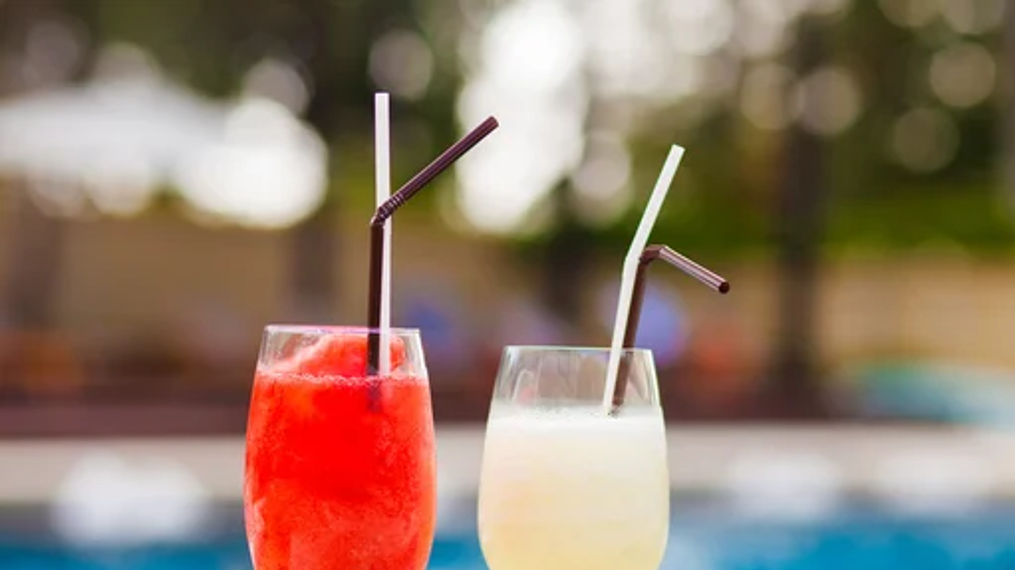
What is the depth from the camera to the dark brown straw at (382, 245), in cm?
156.6
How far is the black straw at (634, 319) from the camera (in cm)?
161.4
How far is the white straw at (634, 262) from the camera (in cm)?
160.0
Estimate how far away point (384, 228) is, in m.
1.588
